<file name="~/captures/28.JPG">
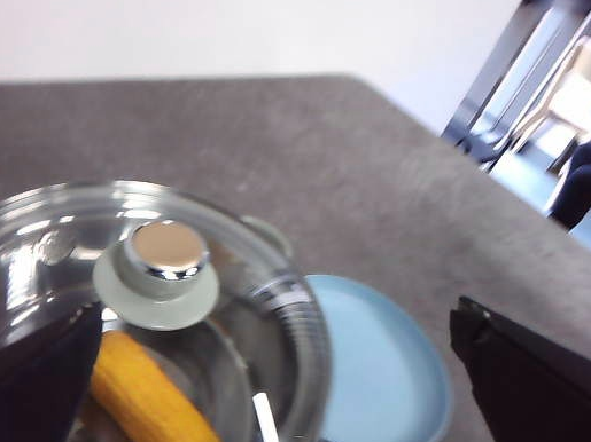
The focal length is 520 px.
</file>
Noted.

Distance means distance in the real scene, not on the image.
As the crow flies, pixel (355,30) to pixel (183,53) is forty-two centimetres.
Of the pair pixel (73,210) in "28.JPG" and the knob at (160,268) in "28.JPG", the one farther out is pixel (73,210) in "28.JPG".
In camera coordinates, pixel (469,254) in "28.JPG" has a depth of seventy-six centimetres.
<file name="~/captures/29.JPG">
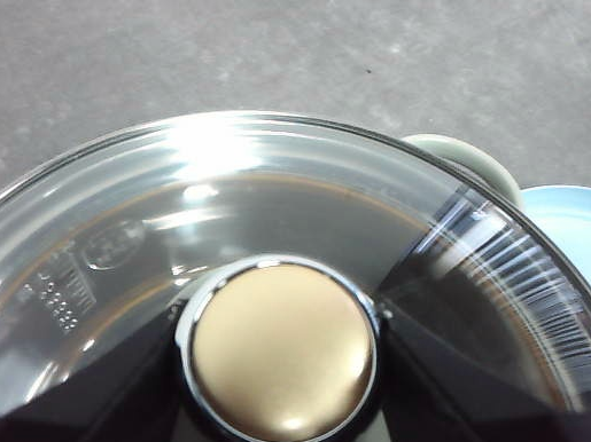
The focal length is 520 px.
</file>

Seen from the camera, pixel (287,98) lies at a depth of forty-one centimetres.
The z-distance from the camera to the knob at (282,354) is ten centimetres.
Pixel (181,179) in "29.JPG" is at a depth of twenty centimetres.
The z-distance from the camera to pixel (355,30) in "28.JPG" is one hundred ten centimetres.
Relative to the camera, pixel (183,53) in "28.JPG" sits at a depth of eighty-five centimetres.
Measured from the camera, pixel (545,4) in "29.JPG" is fifty-two centimetres away.
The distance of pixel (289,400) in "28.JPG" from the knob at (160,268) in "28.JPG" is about twelve centimetres.
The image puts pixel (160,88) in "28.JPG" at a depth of eighty-two centimetres.
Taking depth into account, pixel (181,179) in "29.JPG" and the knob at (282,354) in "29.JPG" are twelve centimetres apart.
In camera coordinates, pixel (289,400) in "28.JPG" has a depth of thirty-three centimetres.
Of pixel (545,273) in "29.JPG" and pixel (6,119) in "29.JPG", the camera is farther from pixel (6,119) in "29.JPG".
